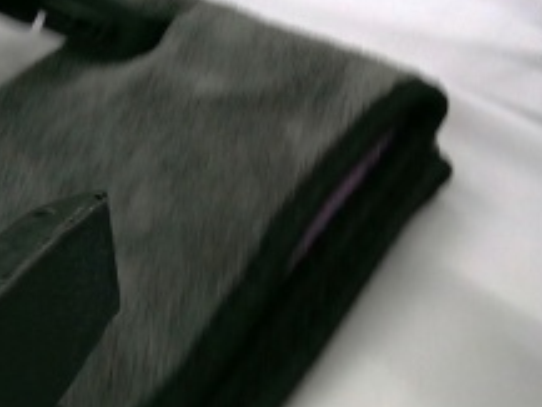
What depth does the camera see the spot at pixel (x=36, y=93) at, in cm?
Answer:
~19.7 centimeters
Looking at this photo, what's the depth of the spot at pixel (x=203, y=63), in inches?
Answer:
~7.1 inches
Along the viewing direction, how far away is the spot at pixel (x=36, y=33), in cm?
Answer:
~25.9 centimeters
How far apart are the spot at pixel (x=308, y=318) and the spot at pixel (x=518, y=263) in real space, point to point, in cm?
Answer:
~5.8 centimeters
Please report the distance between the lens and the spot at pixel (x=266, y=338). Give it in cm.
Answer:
~13.8 centimeters
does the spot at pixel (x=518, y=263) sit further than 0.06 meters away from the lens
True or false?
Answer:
true
